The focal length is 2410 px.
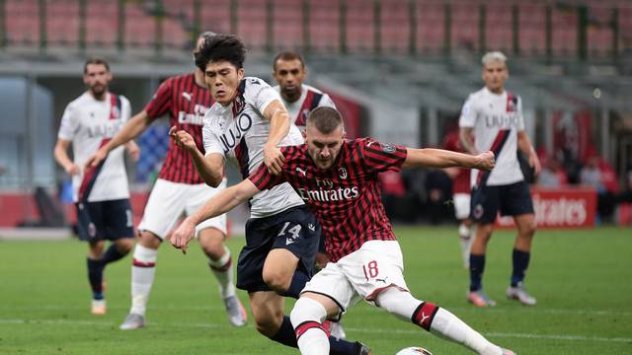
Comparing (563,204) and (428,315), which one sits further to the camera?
(563,204)

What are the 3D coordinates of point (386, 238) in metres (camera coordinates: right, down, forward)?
(0.38, 0.33, 13.08)

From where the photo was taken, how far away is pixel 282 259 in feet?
47.0

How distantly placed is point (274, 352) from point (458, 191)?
62.0ft

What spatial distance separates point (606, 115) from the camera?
67437mm

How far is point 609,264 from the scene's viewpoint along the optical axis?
33.0 m

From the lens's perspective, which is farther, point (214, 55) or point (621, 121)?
point (621, 121)

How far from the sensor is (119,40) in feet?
214

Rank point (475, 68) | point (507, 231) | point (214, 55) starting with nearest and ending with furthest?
point (214, 55), point (507, 231), point (475, 68)

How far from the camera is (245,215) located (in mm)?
58156

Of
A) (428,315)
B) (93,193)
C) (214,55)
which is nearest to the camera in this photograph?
(428,315)

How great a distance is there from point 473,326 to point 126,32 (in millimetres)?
47322

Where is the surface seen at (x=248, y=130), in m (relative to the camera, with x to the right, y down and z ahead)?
(-0.42, -0.29, 14.96)

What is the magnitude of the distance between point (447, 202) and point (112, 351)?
3562 millimetres

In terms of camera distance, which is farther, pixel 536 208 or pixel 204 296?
pixel 536 208

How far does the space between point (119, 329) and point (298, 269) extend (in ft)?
15.8

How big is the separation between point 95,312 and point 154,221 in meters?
2.88

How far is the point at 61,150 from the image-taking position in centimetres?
2327

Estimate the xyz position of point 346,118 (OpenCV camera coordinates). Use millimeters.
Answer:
(768, -1499, 61375)

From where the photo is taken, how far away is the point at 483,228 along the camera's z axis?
76.2 feet

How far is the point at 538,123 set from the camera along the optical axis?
219 ft

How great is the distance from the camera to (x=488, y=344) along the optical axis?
1212cm

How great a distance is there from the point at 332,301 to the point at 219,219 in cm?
685
